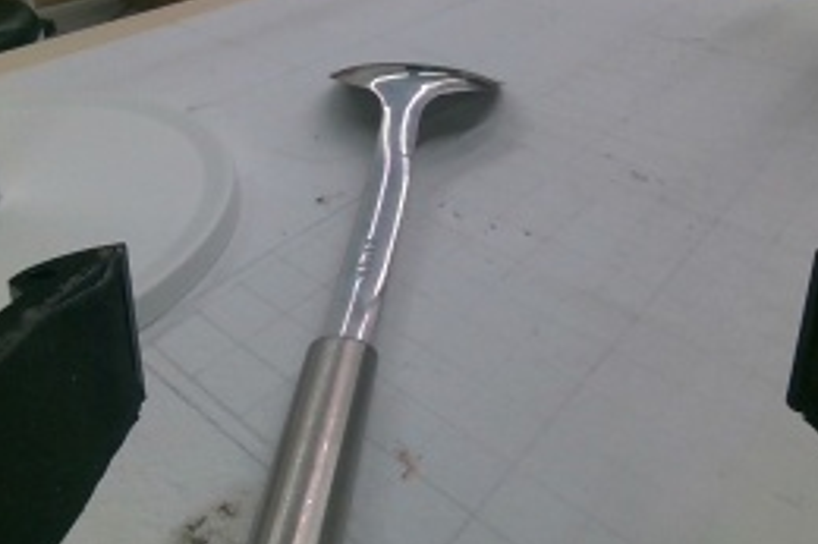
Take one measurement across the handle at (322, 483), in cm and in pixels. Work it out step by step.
Real span ≈ 2.1 cm
Opposite edges: (272, 469), (351, 492)
Span in the image = √((351 − 272)² + (492 − 469)²) = 82 px
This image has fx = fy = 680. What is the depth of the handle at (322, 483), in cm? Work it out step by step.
Distance = focal length × real span ÷ span in the image = 680 × 2.1 ÷ 82 = 17.4 cm
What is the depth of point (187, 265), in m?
0.25
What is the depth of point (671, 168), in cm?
32.1
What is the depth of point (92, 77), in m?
0.40
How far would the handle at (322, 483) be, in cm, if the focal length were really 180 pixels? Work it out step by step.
Distance = focal length × real span ÷ span in the image = 180 × 2.1 ÷ 82 = 4.6 cm
